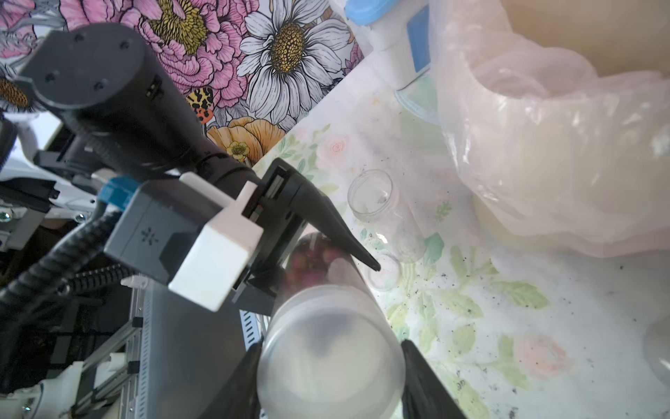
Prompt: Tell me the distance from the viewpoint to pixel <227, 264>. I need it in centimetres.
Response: It's 9 cm away.

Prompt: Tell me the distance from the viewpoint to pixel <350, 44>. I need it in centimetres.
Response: It's 61 cm away.

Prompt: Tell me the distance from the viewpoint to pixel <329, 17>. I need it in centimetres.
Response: It's 55 cm away.

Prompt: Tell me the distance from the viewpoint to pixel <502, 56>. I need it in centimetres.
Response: It's 13 cm away.

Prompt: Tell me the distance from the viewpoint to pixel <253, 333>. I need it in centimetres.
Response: It's 48 cm away.

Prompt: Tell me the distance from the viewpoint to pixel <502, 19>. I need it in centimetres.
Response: It's 15 cm away.

